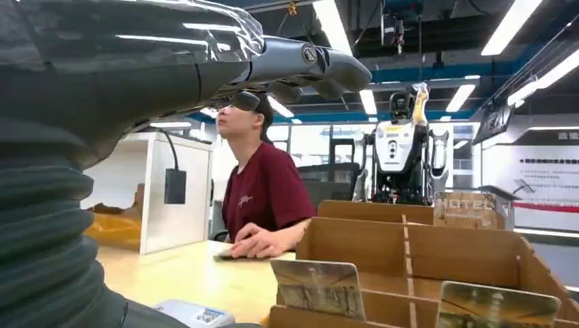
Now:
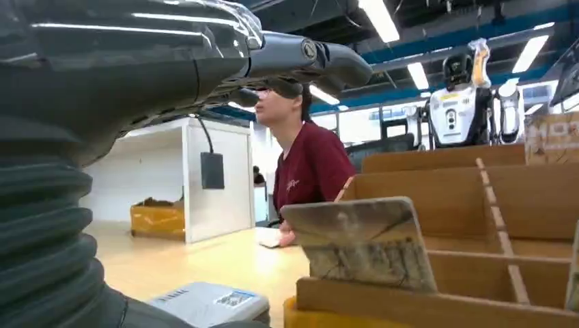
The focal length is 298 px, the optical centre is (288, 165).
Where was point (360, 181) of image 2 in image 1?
[316, 223]
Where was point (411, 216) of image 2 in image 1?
[355, 273]
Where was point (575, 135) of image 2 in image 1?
[463, 209]
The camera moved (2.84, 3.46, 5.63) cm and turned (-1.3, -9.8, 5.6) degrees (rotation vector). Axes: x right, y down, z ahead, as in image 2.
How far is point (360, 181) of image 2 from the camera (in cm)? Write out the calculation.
In image 1: (316, 223)
Lens distortion: small
Corrected for the turn = (316, 223) rotated by (1.3, 9.8, -5.6) degrees = (374, 212)
Parallax in y = 212 - 181 = 31 px
Pixels from centre = 212 - 165 = 47 px
Depth = (focal length · move down - pixels from centre · move ahead) / parallax = (298 · 3.46 - 47 · 5.63) / 31 = (1031.08 - 264.61) / 31 = 766.47 / 31 = 24.7 cm
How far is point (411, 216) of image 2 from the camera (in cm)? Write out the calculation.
In image 1: (355, 273)
Lens distortion: small
Corrected for the turn = (355, 273) rotated by (1.3, 9.8, -5.6) degrees = (421, 262)
Parallax in y = 262 - 216 = 46 px
Pixels from centre = 262 - 165 = 97 px
Depth = (focal length · move down - pixels from centre · move ahead) / parallax = (298 · 3.46 - 97 · 5.63) / 46 = (1031.08 - 546.11) / 46 = 484.97 / 46 = 10.5 cm
